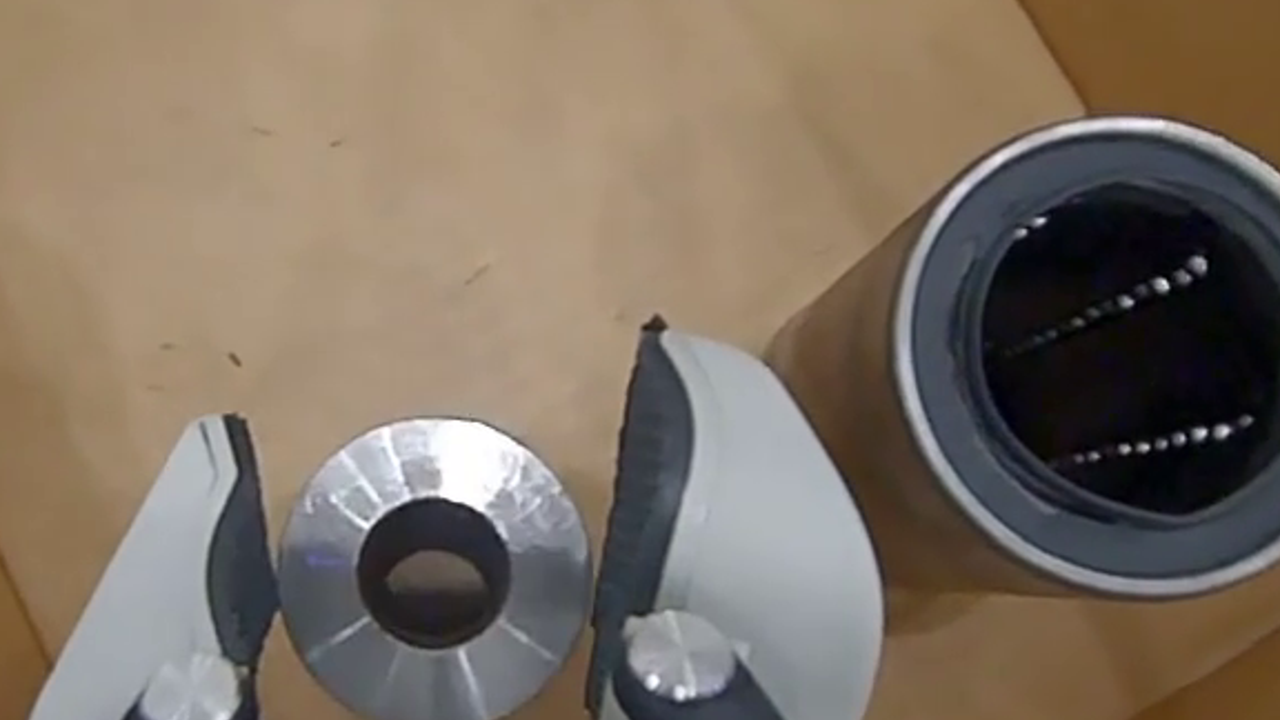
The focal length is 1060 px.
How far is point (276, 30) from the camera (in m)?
0.186
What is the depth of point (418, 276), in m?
0.181
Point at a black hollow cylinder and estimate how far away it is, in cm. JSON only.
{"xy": [1110, 365], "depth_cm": 13.1}
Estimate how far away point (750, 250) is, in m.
0.179
